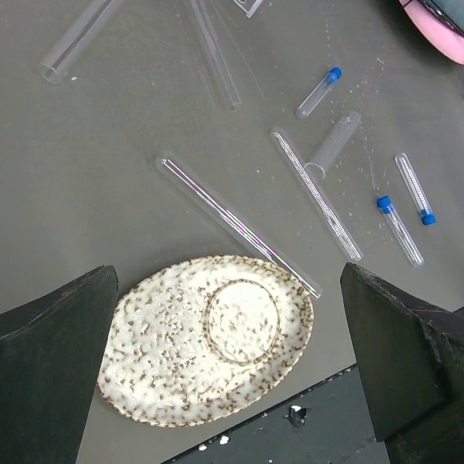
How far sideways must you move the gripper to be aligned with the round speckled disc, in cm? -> left 1.5
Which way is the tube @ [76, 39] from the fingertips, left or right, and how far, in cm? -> left 12.0
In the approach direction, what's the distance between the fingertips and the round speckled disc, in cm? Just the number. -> 4.4
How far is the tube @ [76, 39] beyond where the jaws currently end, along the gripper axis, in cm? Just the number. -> 22.6
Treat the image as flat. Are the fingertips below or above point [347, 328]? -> above
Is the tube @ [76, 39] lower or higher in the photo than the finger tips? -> higher
